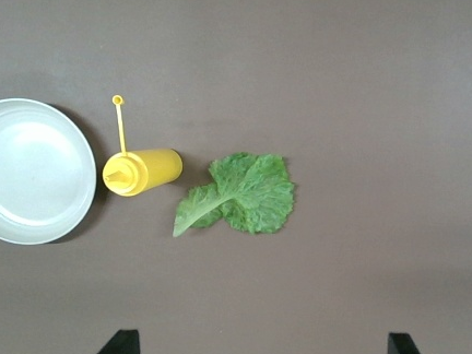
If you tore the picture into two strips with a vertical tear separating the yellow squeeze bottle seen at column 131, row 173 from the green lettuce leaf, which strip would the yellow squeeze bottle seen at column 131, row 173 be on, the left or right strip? left
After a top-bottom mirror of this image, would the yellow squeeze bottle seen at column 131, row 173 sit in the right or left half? left
